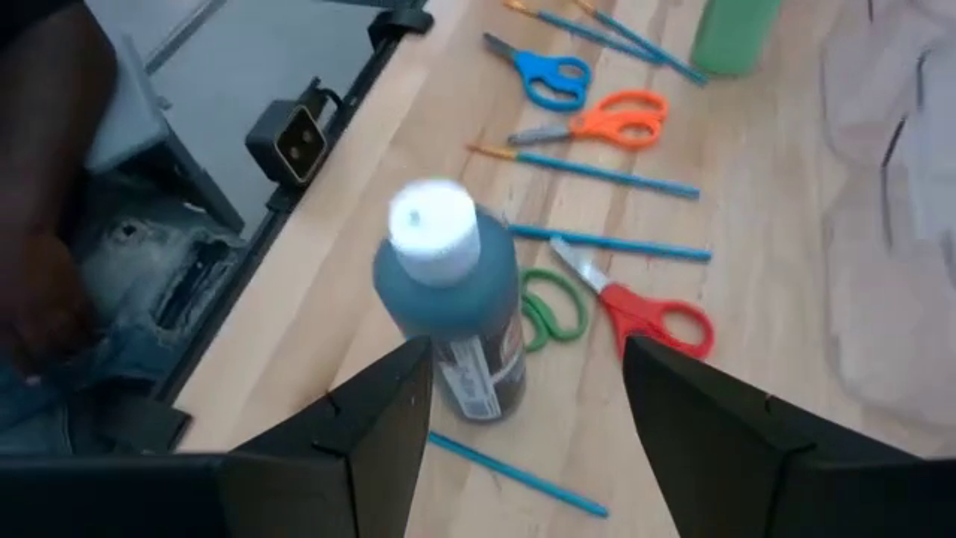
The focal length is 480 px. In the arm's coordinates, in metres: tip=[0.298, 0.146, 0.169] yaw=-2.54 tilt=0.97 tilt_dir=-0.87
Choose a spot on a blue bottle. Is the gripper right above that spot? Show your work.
Blue bottle: pixel (445, 262)
Spot straight below the gripper: (547, 491)
Gap right in the image ≈ -0.023 m
Gap up in the image ≈ 0.036 m
Image right, in the arm's axes = (cos(yaw), sin(yaw)) = (cos(-2.54), sin(-2.54)) = (-0.824, -0.566)
Image up, in the arm's axes = (-sin(yaw), cos(yaw)) = (0.566, -0.824)
Move = gap right × image right + gap up × image up = -0.023 × (-0.824, -0.566) + 0.036 × (0.566, -0.824) = (0.039, -0.017) m
Goal = tip + move = (0.298, 0.146) + (0.039, -0.017) = (0.337, 0.129) m
Length of the move = √(0.039² + (-0.017)²) = 0.043 m
Lined up (within 0.02 m)? 0.043 ≥ 0.02, so no
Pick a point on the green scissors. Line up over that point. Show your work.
Green scissors: pixel (548, 331)
Spot straight below the gripper: (547, 491)
Gap right in the image ≈ 0.007 m
Gap up in the image ≈ 0.088 m
Image right, in the arm's axes = (cos(yaw), sin(yaw)) = (cos(-2.54), sin(-2.54)) = (-0.824, -0.566)
Image up, in the arm's axes = (-sin(yaw), cos(yaw)) = (0.566, -0.824)
Move = gap right × image right + gap up × image up = 0.007 × (-0.824, -0.566) + 0.088 × (0.566, -0.824) = (0.044, -0.076) m
Goal = tip + move = (0.298, 0.146) + (0.044, -0.076) = (0.342, 0.070) m
Length of the move = √(0.044² + (-0.076)²) = 0.088 m
Lined up before the move (within 0.02 m)? 0.088 ≥ 0.02, so no
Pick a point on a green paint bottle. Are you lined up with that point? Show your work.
Green paint bottle: pixel (735, 27)
Spot straight below the gripper: (547, 491)
Gap right in the image ≈ 0.161 m
Gap up in the image ≈ 0.301 m
Image right, in the arm's axes = (cos(yaw), sin(yaw)) = (cos(-2.54), sin(-2.54)) = (-0.824, -0.566)
Image up, in the arm's axes = (-sin(yaw), cos(yaw)) = (0.566, -0.824)
Move = gap right × image right + gap up × image up = 0.161 × (-0.824, -0.566) + 0.301 × (0.566, -0.824) = (0.038, -0.339) m
Goal = tip + move = (0.298, 0.146) + (0.038, -0.339) = (0.336, -0.193) m
Length of the move = √(0.038² + (-0.339)²) = 0.341 m
Lined up (within 0.02 m)? 0.341 ≥ 0.02, so no
